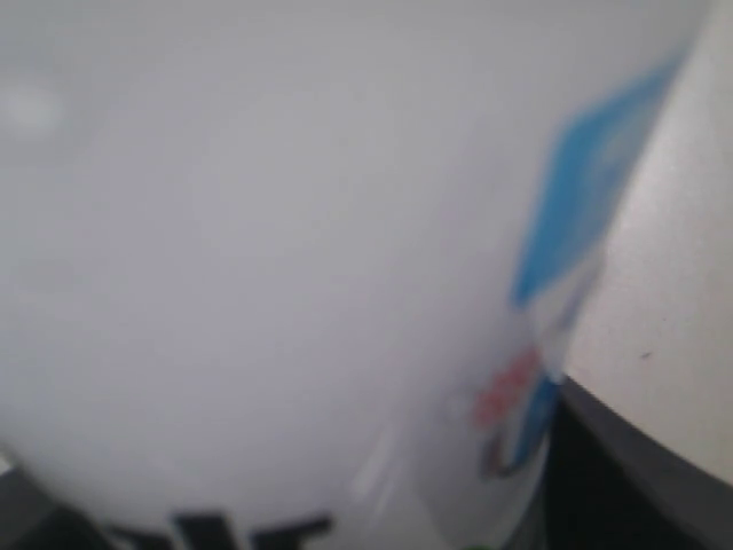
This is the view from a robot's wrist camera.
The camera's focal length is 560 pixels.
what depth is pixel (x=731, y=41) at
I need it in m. It's roughly 0.300 m from the lens.
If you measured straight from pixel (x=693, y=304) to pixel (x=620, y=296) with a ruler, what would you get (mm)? Straight line: 22 mm.
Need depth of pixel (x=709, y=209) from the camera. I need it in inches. Depth: 8.4 in.
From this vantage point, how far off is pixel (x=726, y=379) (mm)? Roughly 165 mm.
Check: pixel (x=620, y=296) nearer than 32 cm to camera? Yes
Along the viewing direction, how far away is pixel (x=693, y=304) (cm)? I'd say 18.4 cm.
